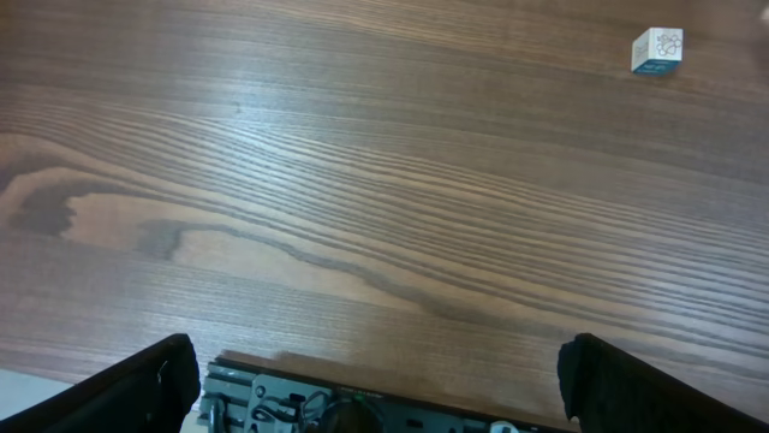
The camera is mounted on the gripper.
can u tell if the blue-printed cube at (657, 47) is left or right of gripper right
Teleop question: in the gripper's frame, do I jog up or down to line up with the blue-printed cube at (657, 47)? up
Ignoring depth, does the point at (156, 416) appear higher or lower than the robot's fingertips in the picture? lower
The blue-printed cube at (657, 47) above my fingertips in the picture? yes
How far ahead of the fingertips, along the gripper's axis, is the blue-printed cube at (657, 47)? about 0.320 m
